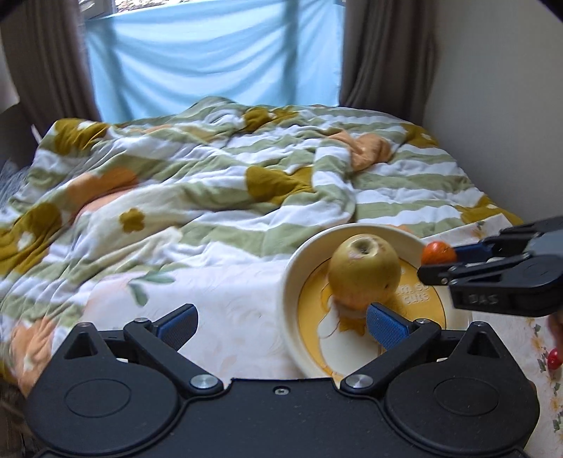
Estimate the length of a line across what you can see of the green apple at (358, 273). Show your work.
True span ≈ 6.5 cm
Edges: (330, 286), (398, 256)
Span in pixels = √((398 − 330)² + (286 − 256)²) = 74 px
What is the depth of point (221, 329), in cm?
23.1
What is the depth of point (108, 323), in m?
0.226
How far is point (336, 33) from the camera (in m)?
0.951
